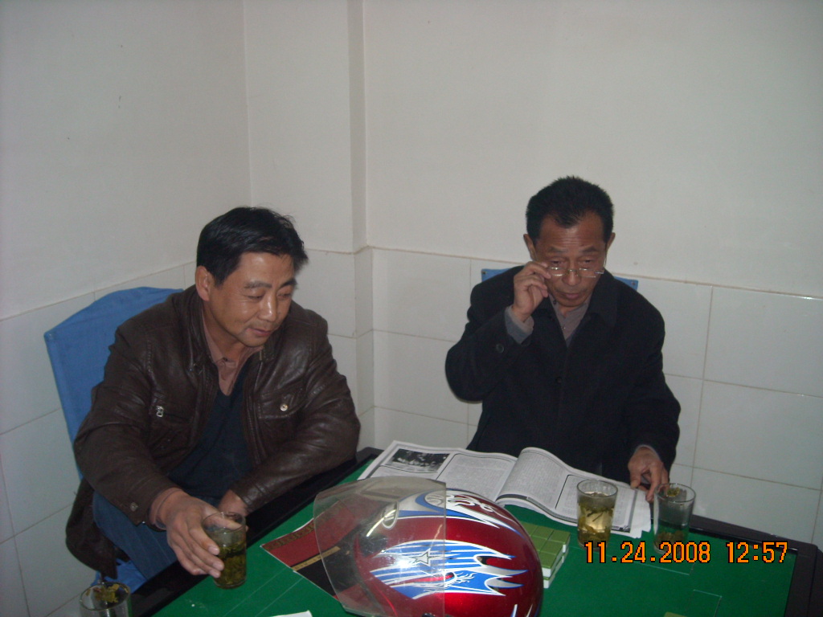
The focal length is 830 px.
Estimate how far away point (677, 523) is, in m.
1.46
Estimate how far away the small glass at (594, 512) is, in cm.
151.4
